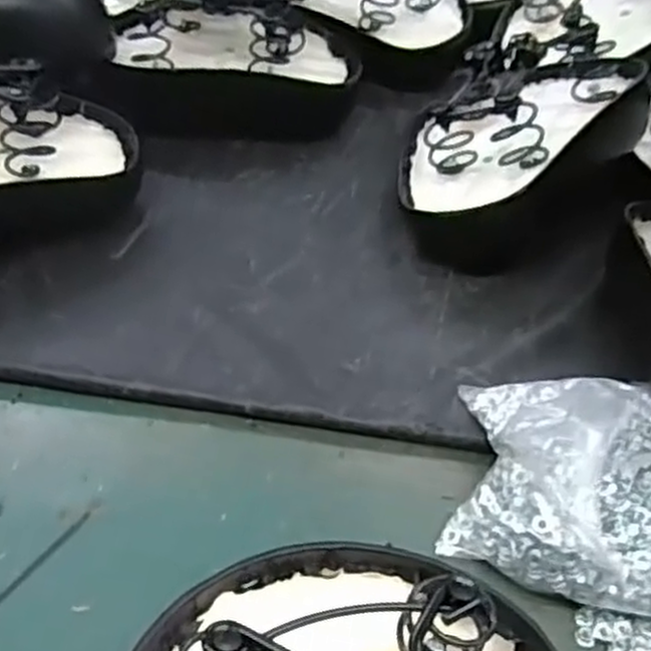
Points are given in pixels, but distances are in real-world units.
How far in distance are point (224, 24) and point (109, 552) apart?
2.181 ft

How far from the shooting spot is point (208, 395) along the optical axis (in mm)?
584

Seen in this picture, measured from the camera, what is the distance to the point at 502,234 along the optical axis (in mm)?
740

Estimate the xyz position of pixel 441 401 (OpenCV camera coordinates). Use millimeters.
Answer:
(87, 61, 596)

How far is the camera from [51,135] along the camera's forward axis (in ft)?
2.322

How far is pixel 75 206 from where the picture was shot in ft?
2.264

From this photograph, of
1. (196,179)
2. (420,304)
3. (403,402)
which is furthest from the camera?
(196,179)

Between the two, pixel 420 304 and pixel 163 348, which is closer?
pixel 163 348

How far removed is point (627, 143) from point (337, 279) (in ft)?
0.977

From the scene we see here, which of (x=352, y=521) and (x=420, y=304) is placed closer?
(x=352, y=521)

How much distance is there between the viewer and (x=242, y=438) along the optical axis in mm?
570

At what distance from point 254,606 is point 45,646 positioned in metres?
0.132

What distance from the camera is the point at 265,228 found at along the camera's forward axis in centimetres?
75.3

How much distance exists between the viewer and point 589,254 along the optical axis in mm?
750

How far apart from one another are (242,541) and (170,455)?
8.7cm

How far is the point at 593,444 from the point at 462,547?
10.5cm

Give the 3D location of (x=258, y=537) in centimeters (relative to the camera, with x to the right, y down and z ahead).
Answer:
(-4.6, 14.3, 51.1)

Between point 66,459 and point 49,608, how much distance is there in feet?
0.382

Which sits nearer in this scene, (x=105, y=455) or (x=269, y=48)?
(x=105, y=455)

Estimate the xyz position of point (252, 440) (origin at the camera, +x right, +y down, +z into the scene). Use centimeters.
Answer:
(-5.4, 8.7, 57.0)

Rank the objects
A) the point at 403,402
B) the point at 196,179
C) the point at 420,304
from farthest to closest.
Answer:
the point at 196,179
the point at 420,304
the point at 403,402

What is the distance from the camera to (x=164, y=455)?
0.550m

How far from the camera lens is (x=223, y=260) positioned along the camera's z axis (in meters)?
0.701
